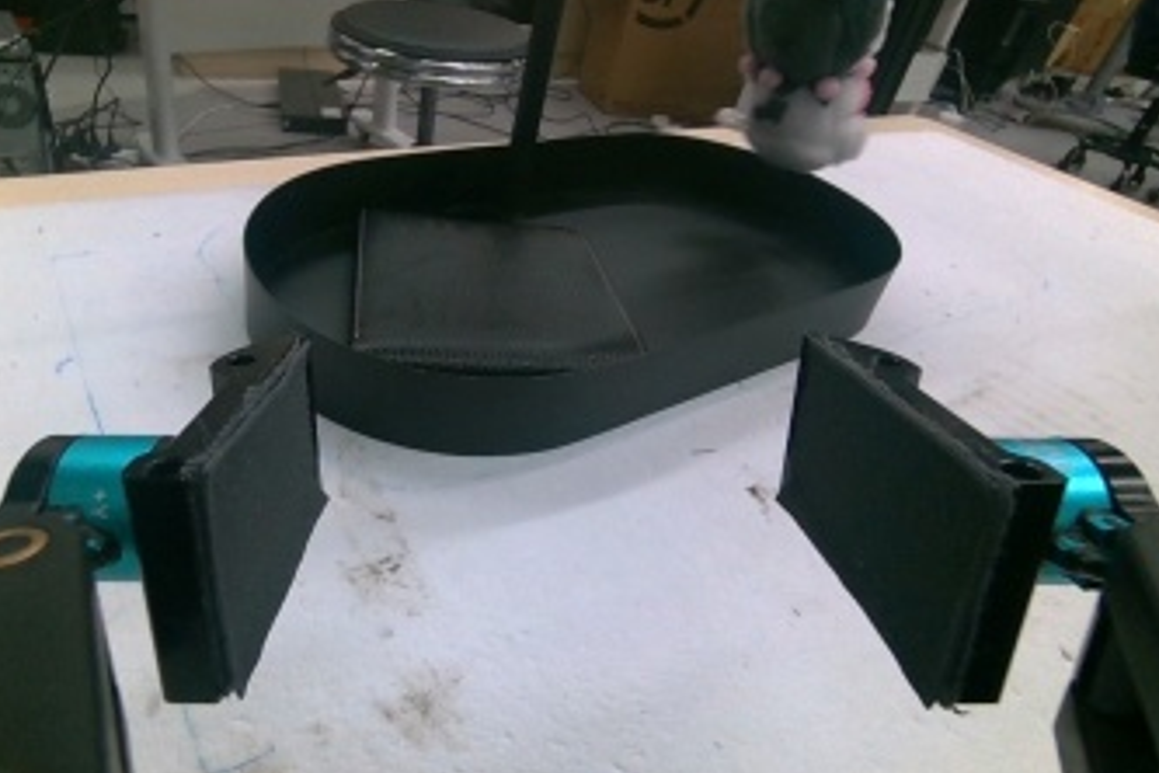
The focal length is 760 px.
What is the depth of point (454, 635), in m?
0.181
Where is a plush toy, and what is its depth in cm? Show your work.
Location: (816, 8)
Edge pixels: (743, 66), (875, 66)
Size in pixels = 875 − 743 = 132 px
True size ≈ 6.0 cm
Depth = focal length × true size ÷ size in pixels = 760 × 6.0 ÷ 132 = 34.5 cm
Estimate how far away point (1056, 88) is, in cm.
351.8
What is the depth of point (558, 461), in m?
0.236
